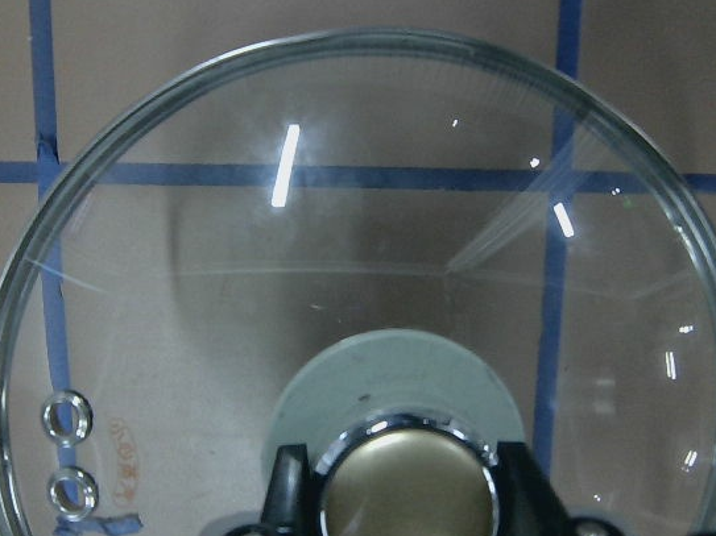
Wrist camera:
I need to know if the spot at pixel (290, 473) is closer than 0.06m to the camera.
Nope
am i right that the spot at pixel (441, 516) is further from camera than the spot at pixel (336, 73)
Nope
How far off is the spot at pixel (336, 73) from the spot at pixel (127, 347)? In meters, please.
0.16m
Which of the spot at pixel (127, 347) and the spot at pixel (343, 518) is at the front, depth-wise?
The spot at pixel (343, 518)
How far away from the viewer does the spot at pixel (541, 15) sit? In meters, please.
0.27m
